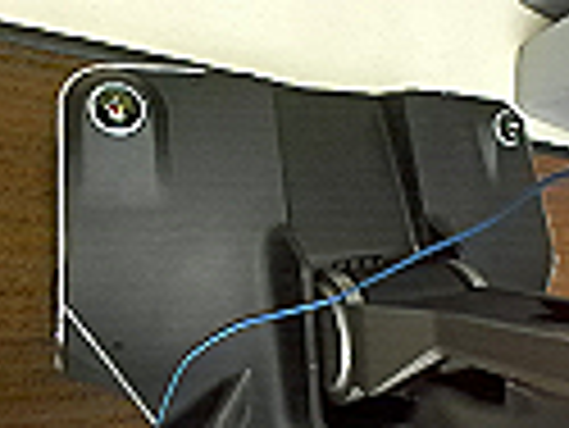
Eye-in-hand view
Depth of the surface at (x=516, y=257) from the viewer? 0.580 m.
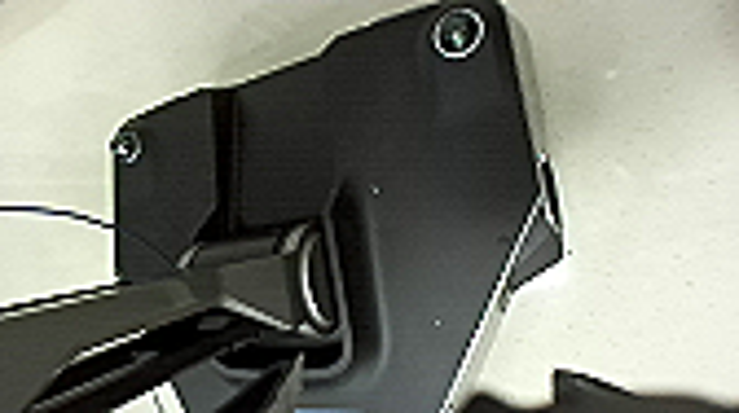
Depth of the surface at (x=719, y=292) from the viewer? 0.587 m.
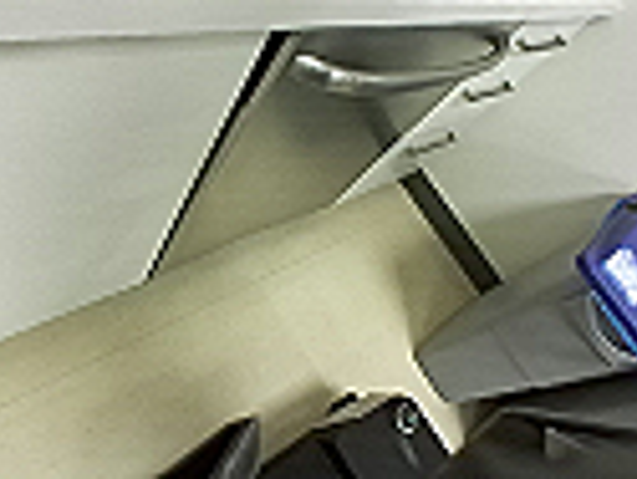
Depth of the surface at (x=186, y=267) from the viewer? 1.227 m.
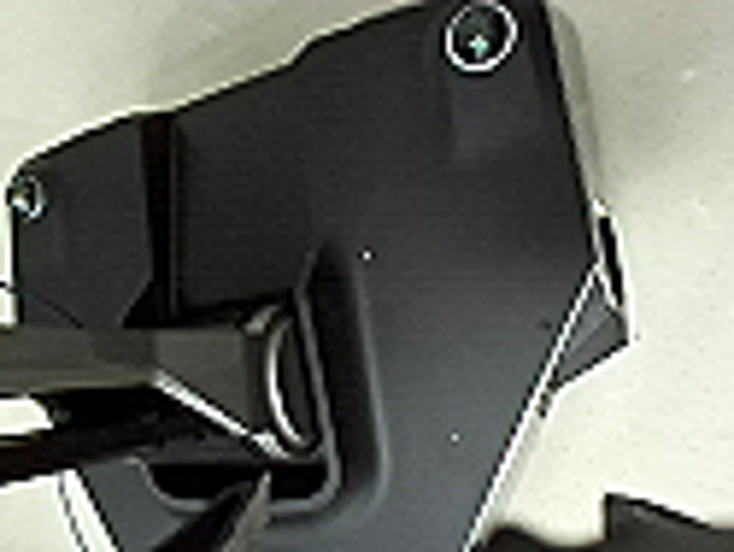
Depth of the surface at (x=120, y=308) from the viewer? 0.563 m.
